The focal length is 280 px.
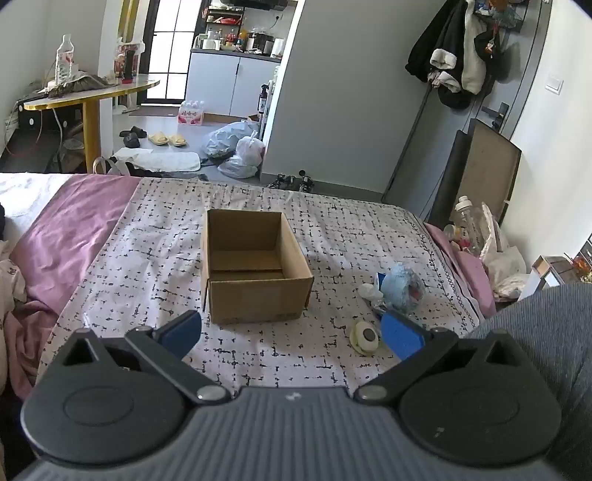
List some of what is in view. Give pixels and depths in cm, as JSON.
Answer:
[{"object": "purple blanket", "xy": [70, 229], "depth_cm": 50.8}, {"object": "yellow table", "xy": [88, 96], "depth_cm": 56.0}, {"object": "blue plush", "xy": [401, 286], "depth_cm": 51.4}]

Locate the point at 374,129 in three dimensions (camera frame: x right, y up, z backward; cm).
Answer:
(54.7, 78.0, -164.8)

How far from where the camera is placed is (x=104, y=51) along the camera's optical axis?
1.03 metres

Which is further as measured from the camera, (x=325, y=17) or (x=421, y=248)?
(x=325, y=17)

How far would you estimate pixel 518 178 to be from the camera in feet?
2.87

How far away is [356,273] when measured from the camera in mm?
622

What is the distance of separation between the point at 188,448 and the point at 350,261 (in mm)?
631

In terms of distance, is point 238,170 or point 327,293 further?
point 238,170

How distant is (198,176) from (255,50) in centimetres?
163.5

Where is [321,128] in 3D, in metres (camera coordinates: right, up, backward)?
(0.186, 0.751, -1.615)

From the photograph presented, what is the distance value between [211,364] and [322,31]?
163.9 centimetres

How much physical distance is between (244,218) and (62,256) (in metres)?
0.42

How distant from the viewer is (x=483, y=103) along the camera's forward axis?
1027mm

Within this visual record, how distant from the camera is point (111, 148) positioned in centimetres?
159.2

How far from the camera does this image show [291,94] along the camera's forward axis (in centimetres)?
144.7

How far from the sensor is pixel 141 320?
39.4 centimetres

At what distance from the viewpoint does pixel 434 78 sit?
1148 mm

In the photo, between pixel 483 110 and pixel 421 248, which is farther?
pixel 483 110
